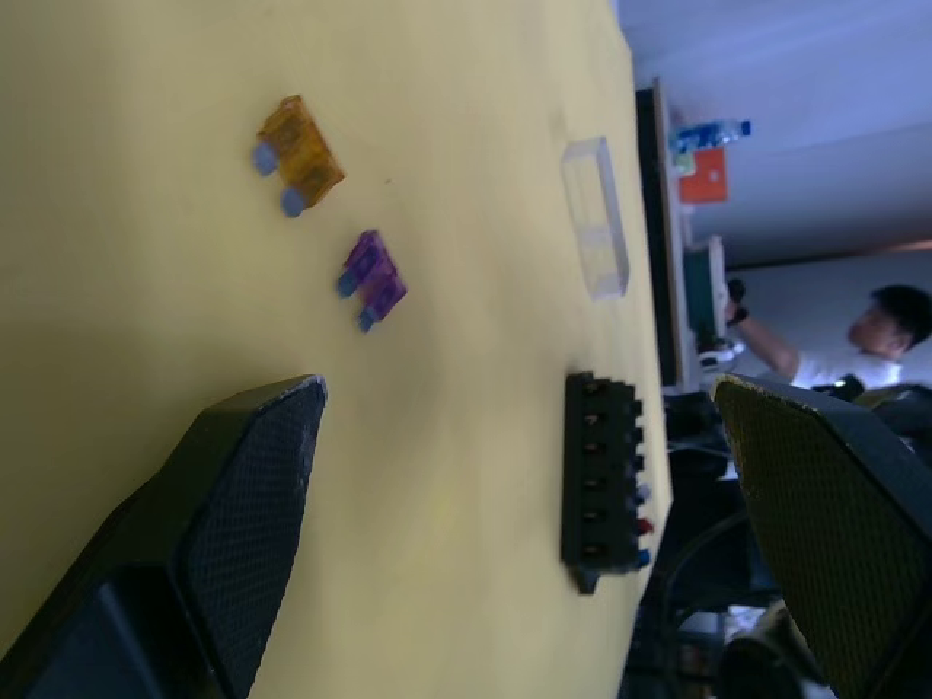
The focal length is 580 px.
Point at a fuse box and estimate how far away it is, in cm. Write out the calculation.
Pixel: (603, 476)
Edge pixels: (602, 377), (602, 574)
Size in the image = 574 - 377 = 197 px
Real size ≈ 9.3 cm
Distance = focal length · real size / size in the image = 580 · 9.3 / 197 = 27.4 cm
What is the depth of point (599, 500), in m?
0.266
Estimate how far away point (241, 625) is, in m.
0.067
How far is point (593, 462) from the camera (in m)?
0.275
